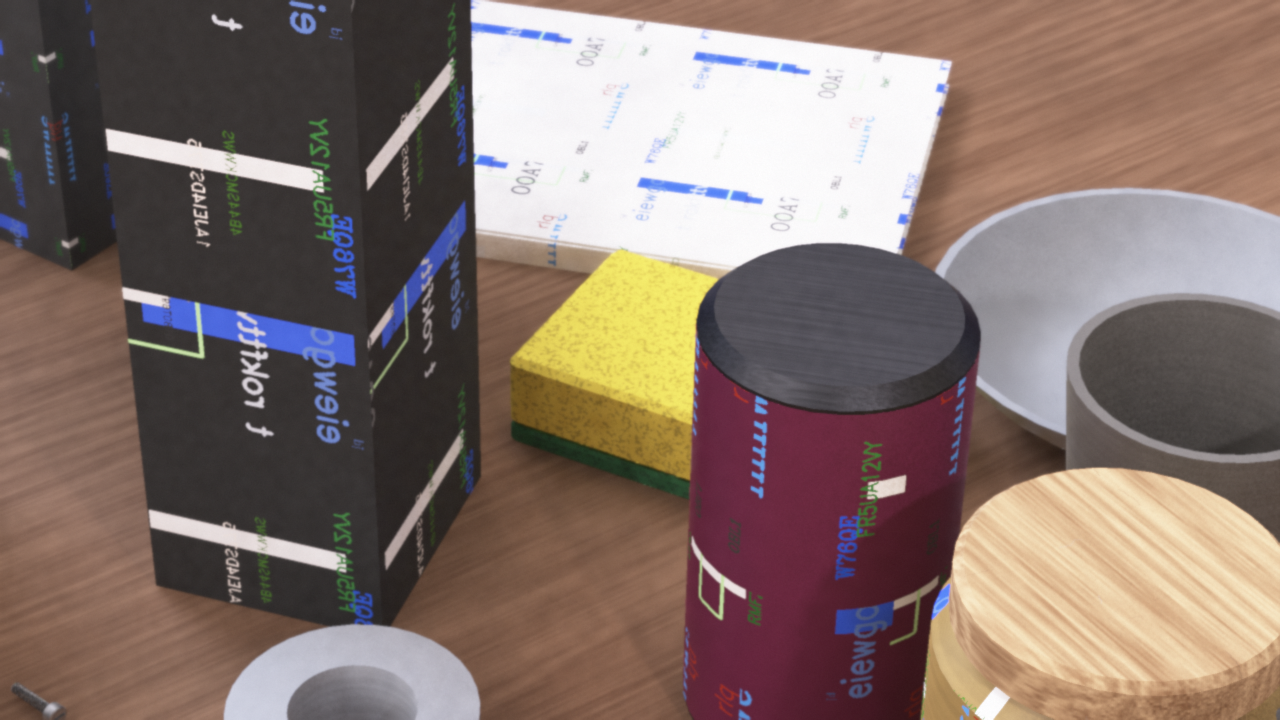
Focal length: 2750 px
Quick one: depth of the can at (x=824, y=482) (cm)? 62.2 centimetres
How far into the scene is the spot at (x=409, y=112), counting from the camera (cm)? 66.1 centimetres
Is the bolt at (x=39, y=703) less than 30 centimetres out from the lens? Reply YES or NO. NO
What's the as-the-crow-flies distance from the can at (x=824, y=482) to the bolt at (x=39, y=703) (cm)? 21.5 centimetres
Who's farther from the camera here, the spot at (x=940, y=327) or the spot at (x=475, y=72)? The spot at (x=475, y=72)
So how far away from us is the spot at (x=912, y=354) in this picture (cm)? 62.1 centimetres
Let me know whether the spot at (x=584, y=227) is farther from the camera than 190 centimetres. Reply YES or NO. NO
